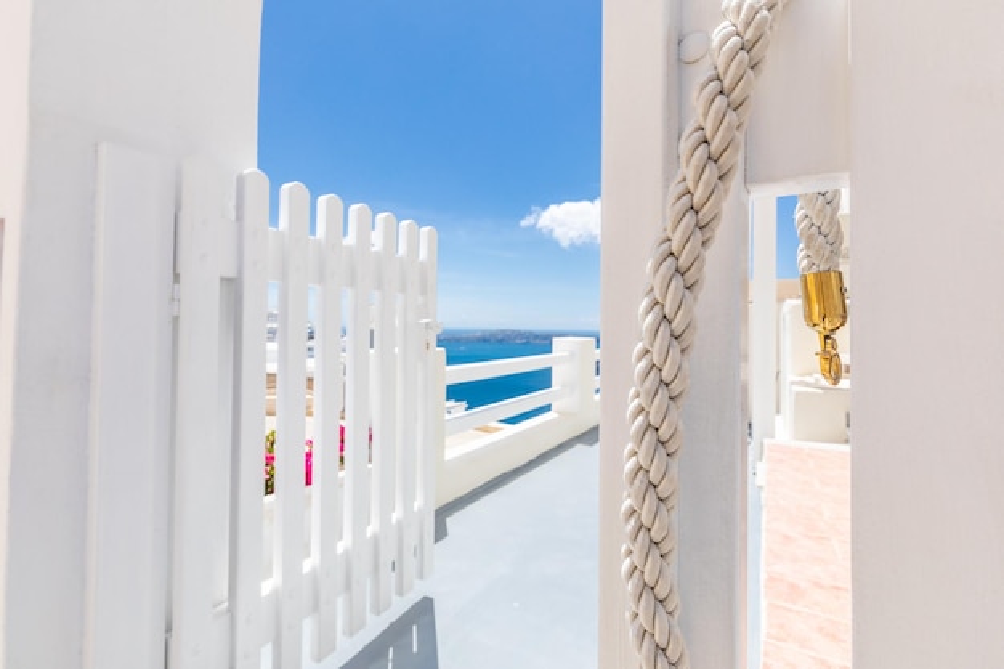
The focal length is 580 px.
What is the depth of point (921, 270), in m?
0.49
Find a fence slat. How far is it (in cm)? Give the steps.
Location: (327, 427)
Endpoints: (318, 661), (331, 196)
Apparent size = √((331 - 318)² + (661 - 196)²) = 465 px
Real size ≈ 98.0 cm
Distance = focal length × real size / apparent size = 580 × 98.0 / 465 = 122.2 cm
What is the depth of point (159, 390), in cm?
92.9
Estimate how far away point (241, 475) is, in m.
1.04
